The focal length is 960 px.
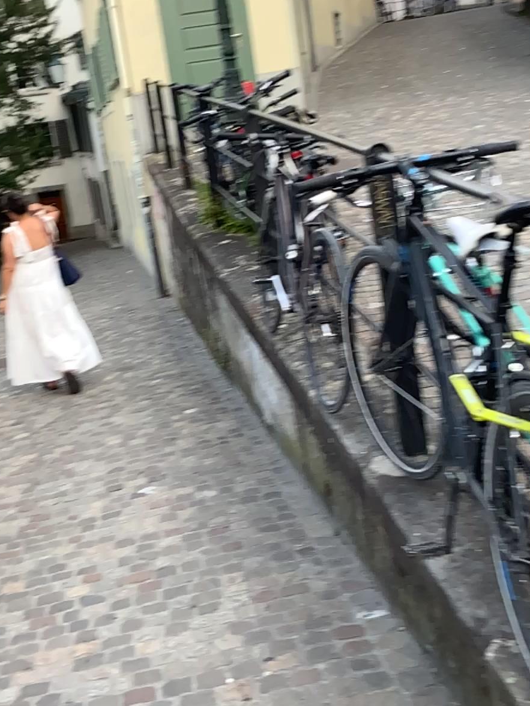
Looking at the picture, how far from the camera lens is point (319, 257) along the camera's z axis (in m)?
3.41

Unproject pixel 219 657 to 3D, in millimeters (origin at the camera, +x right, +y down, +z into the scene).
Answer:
(-141, 946, 3058)

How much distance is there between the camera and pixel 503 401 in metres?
2.11

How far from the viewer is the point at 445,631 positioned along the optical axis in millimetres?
2458

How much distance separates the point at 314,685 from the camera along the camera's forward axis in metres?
2.82

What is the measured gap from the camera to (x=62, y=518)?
4595mm

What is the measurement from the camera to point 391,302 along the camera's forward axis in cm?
267

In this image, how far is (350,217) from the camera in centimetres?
291

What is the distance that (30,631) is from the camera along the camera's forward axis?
137 inches

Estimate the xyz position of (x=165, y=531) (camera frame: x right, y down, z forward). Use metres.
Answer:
(-0.43, 0.77, 4.21)

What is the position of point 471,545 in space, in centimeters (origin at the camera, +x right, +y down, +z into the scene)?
(52, 48, 246)

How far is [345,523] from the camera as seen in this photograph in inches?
155
